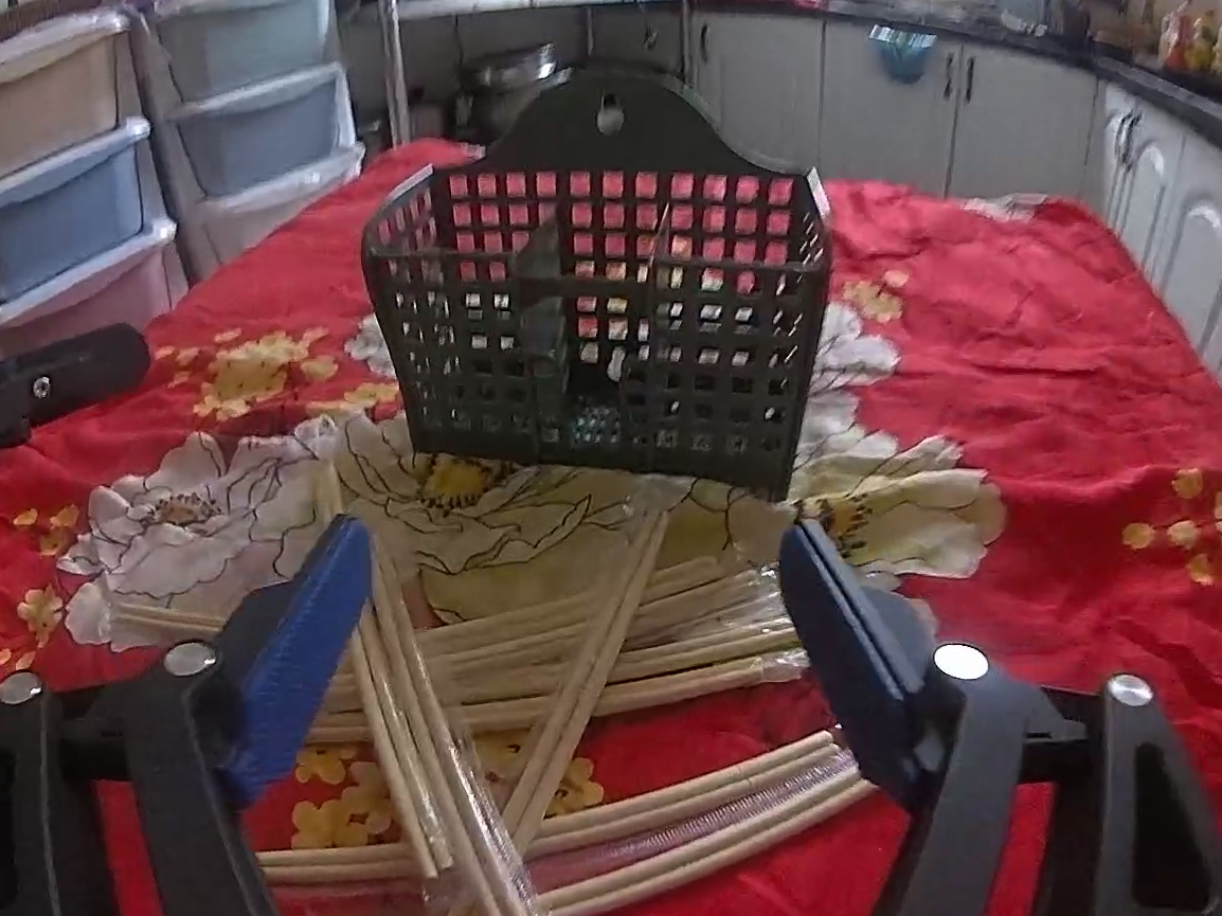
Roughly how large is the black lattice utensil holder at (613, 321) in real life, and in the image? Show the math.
True size ≈ 16.8 cm
Edges: (567, 463), (620, 77)
Apparent size = √((620 - 567)² + (463 - 77)²) = 390 px
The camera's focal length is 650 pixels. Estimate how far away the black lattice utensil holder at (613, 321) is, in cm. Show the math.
Depth = focal length · true size / apparent size = 650 · 16.8 / 390 = 28.0 cm
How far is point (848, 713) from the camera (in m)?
0.078
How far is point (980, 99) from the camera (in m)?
1.435
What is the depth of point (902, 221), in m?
0.488
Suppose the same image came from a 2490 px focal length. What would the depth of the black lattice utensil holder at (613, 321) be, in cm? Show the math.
Depth = focal length · true size / apparent size = 2490 · 16.8 / 390 = 107.3 cm
